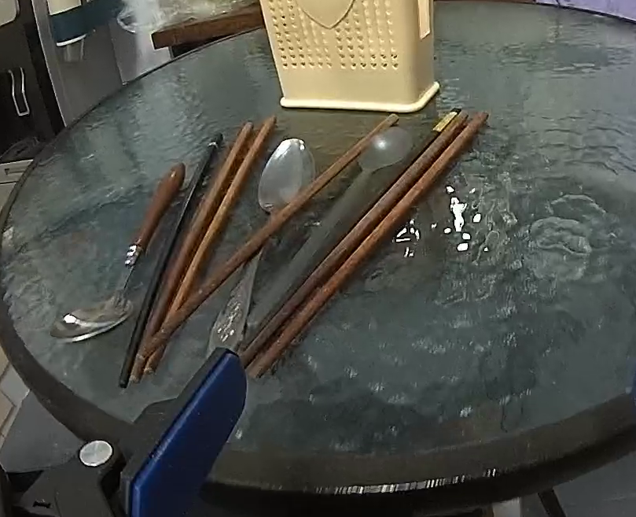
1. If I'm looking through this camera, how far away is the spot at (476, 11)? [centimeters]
60.7
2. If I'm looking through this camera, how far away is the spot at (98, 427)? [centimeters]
18.2
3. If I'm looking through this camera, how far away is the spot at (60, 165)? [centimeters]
44.2
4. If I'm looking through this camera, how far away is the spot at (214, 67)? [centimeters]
58.8
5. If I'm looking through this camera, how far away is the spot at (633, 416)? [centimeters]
13.4
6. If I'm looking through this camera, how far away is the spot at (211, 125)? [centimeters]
42.3
